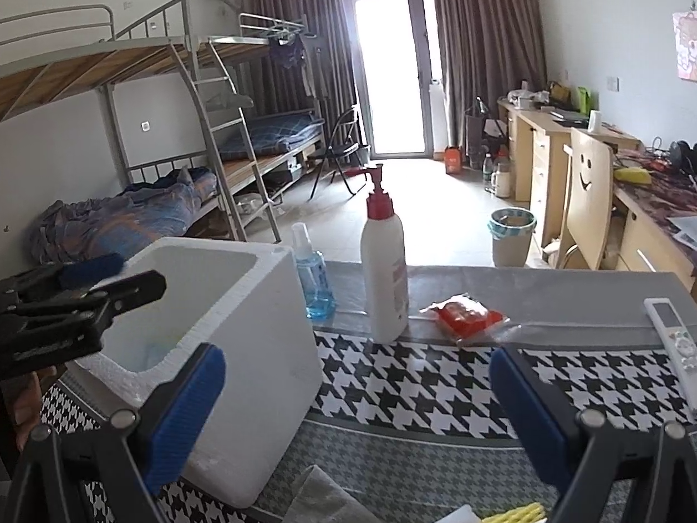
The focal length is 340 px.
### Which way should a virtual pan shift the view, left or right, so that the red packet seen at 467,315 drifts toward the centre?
Right

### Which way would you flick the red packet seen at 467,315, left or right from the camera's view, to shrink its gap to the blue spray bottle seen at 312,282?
Left

